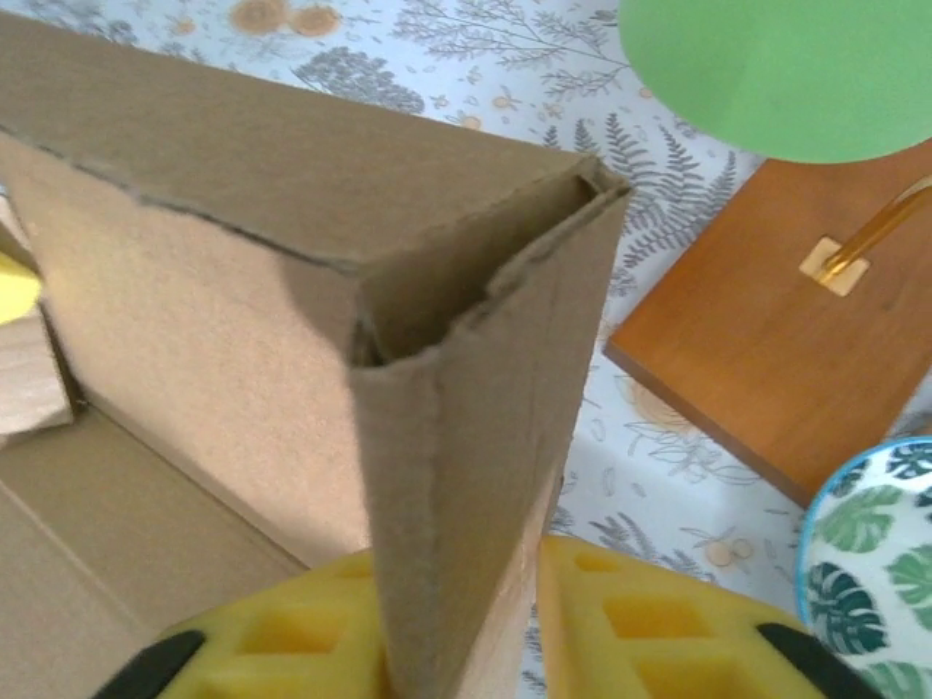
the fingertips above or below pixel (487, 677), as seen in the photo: above
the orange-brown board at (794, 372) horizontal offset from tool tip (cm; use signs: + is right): +15.0
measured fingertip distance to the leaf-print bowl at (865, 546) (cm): 22.6
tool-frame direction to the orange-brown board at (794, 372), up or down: down
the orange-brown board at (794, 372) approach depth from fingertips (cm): 16.1
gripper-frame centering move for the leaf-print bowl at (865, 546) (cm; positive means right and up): +16.7, -10.5
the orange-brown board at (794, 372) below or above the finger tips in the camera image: above
